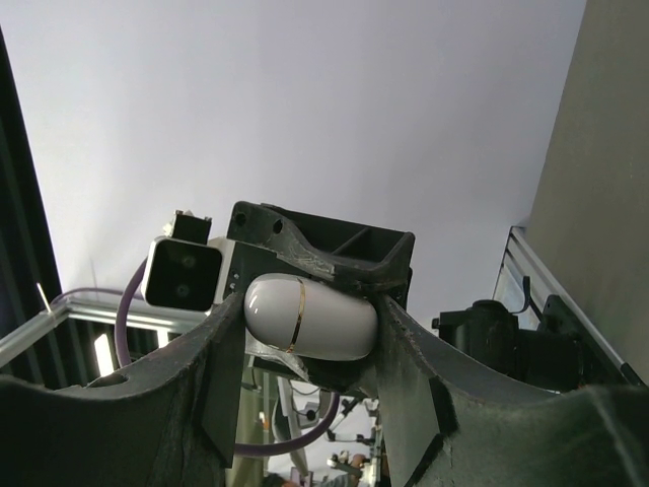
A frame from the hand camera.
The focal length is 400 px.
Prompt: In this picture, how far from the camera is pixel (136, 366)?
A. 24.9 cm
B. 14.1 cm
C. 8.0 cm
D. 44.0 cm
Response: C

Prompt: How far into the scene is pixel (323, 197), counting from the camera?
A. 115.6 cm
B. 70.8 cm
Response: B

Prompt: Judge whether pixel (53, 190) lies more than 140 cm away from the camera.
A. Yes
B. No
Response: B

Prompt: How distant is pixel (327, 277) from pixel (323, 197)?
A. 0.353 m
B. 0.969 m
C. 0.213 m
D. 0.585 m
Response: D

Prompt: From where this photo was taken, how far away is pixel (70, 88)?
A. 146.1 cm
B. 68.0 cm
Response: B

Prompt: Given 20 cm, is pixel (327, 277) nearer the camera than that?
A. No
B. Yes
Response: B

